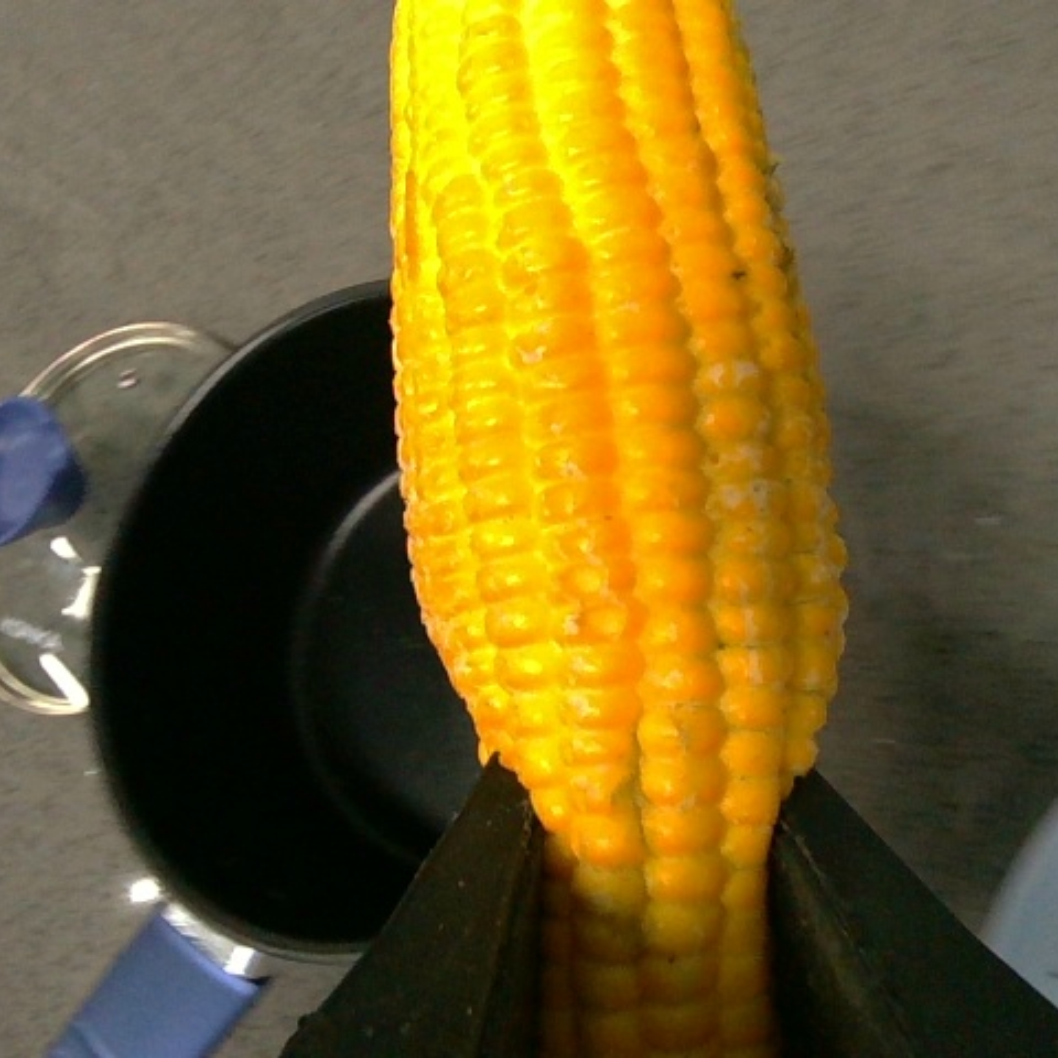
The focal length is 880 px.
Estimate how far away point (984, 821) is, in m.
0.224
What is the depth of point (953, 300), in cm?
26.7
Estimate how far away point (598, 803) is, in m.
0.077
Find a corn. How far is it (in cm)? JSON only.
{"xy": [607, 463], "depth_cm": 8.0}
